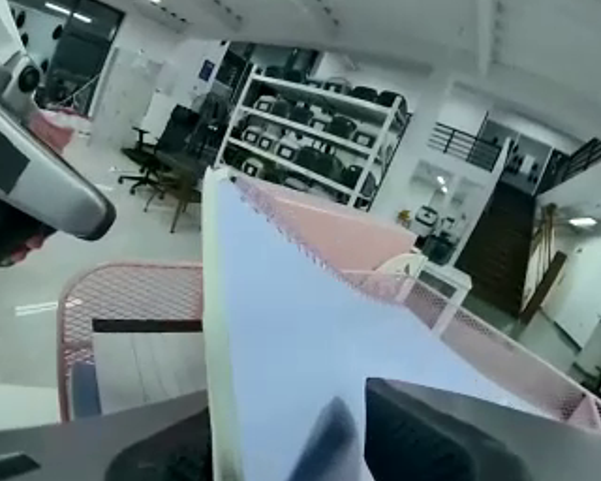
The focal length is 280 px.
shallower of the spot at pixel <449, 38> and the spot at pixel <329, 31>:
the spot at pixel <449, 38>
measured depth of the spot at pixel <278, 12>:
3.29 m
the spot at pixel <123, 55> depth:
4.04 m
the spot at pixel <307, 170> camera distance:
3.08 m
